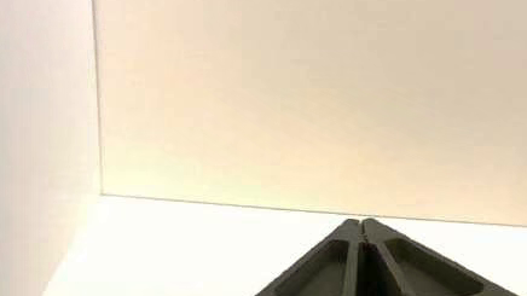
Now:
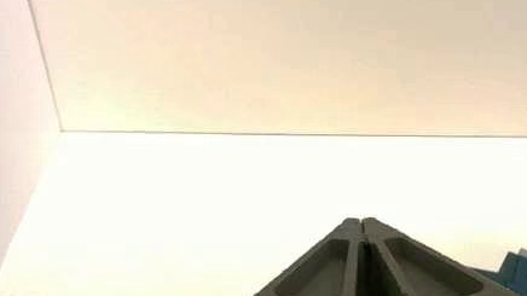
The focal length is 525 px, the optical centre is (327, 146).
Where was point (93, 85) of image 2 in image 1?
[134, 154]
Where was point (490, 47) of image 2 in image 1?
[472, 140]
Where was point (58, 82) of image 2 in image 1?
[105, 150]
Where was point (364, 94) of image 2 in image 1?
[364, 176]
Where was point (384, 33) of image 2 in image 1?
[383, 123]
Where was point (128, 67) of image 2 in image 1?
[166, 140]
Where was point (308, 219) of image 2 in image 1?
hidden
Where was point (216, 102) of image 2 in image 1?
[237, 175]
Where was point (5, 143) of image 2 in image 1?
[61, 190]
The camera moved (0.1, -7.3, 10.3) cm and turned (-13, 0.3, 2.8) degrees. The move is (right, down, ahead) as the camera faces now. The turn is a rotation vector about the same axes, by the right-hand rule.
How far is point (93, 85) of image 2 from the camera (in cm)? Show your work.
In image 1: (134, 154)
Lens distortion: small
Corrected for the turn = (134, 154) rotated by (13, -0.3, -2.8) degrees = (125, 43)
Disparity in y = 43 - 85 = -42 px
Pixels from centre = 43 - 146 = -103 px
Depth = (focal length * move down - pixels from centre * move ahead) / disparity = (525 * (-7.3) - (-103) * 10.3) / (-42) = (-3832.5 - (-1060.9)) / (-42) = -2771.6 / (-42) = 66.0 cm
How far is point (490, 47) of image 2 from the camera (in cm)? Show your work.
In image 1: (472, 140)
Lens distortion: small
Corrected for the turn = (472, 140) rotated by (13, -0.3, -2.8) degrees = (470, 11)
Disparity in y = 11 - 47 = -36 px
Pixels from centre = 11 - 146 = -135 px
Depth = (focal length * move down - pixels from centre * move ahead) / disparity = (525 * (-7.3) - (-135) * 10.3) / (-36) = (-3832.5 - (-1390.5)) / (-36) = -2442 / (-36) = 67.8 cm
